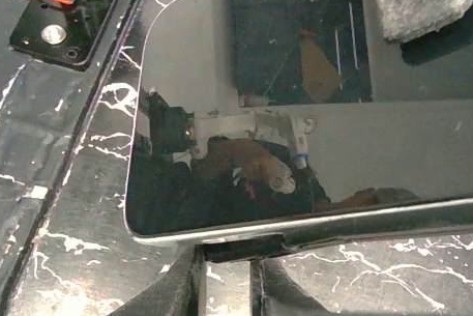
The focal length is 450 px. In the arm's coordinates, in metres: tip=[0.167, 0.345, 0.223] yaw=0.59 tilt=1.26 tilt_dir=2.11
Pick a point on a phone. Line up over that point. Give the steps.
Phone: pixel (393, 152)
Going straight down, the gripper lands at: (229, 251)
Gap right in the picture ≈ 0.015 m
Gap up in the picture ≈ -0.006 m (as if seen from straight overhead; perspective puts the point's pixel above the landing spot)
Picture right, in the arm's axes = (cos(yaw), sin(yaw)) = (cos(0.59), sin(0.59)) = (0.831, 0.556)
Picture up, in the arm's axes = (-sin(yaw), cos(yaw)) = (-0.556, 0.831)
Move = gap right * picture right + gap up * picture up = 0.015 * (0.831, 0.556) + (-0.006) * (-0.556, 0.831) = (0.016, 0.003) m
Goal = tip + move = (0.167, 0.345) + (0.016, 0.003) = (0.183, 0.348) m
Length of the move = sqrt(0.016^2 + 0.003^2) = 0.016 m
Lined up already (within 0.02 m)? 0.016 < 0.02, so yes
